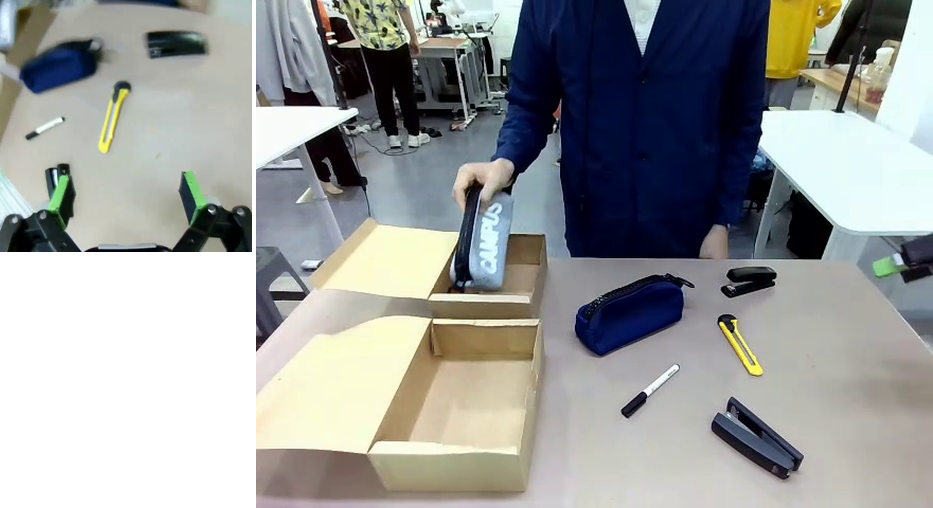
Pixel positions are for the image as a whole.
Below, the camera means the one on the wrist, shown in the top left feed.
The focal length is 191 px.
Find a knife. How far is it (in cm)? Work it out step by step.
Location: (113, 117)
Edge pixels: (99, 150), (125, 81)
Size in pixels = √((125 - 99)² + (150 - 81)²) = 74 px
True size ≈ 14.8 cm
Depth = focal length · true size / size in pixels = 191 · 14.8 / 74 = 38.2 cm
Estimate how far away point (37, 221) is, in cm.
9.0
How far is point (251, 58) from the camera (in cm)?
27.9
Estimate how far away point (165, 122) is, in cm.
33.9
